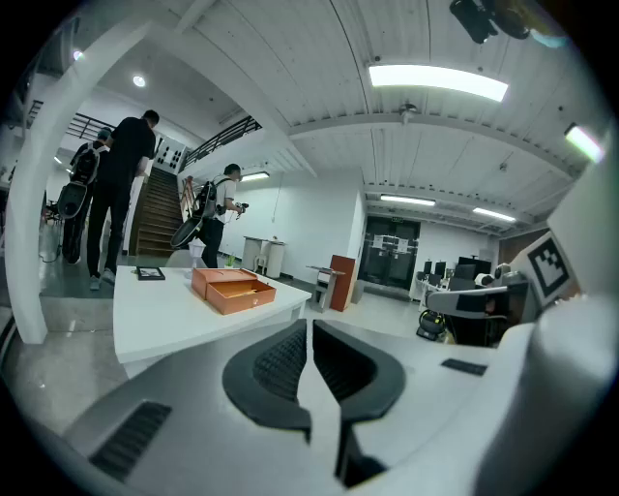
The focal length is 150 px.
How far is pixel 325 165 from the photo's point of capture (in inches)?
117.95

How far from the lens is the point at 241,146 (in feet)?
8.626

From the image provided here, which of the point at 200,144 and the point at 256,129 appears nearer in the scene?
the point at 256,129

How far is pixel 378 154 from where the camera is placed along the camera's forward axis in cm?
226.9

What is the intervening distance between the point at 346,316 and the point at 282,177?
11.846ft

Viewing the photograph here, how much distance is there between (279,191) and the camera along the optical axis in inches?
143.94

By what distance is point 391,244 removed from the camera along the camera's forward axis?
187.21 inches

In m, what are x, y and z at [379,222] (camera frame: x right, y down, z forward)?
(2.553, -0.933, 4.950)

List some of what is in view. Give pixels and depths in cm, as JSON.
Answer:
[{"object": "box", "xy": [232, 288], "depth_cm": 55.7}]

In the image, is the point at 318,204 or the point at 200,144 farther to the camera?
the point at 200,144

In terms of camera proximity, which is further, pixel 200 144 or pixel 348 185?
pixel 200 144

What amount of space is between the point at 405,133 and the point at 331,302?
122.85 inches

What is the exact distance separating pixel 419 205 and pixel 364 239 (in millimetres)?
2183

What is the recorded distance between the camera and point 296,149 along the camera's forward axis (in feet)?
7.624

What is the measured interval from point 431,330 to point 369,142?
3178 millimetres

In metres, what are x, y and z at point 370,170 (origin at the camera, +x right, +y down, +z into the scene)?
(1.352, -1.688, 2.844)

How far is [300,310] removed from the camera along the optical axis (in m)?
0.790

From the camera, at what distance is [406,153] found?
6.534 ft
